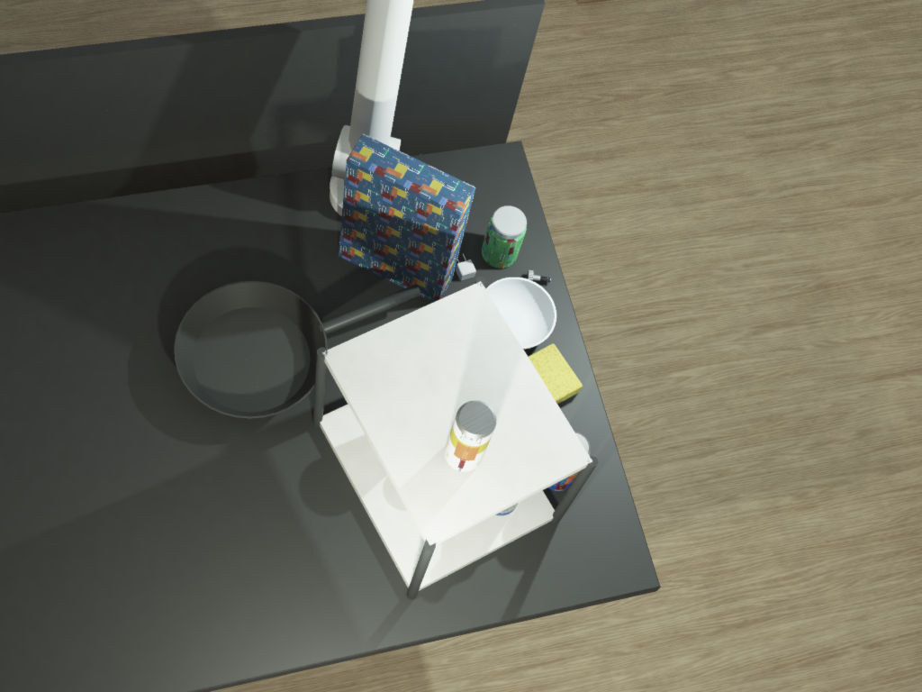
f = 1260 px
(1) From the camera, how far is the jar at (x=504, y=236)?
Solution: ~207 centimetres
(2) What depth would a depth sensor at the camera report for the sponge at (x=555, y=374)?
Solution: ~206 centimetres
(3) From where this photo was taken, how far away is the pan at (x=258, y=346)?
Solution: ~204 centimetres
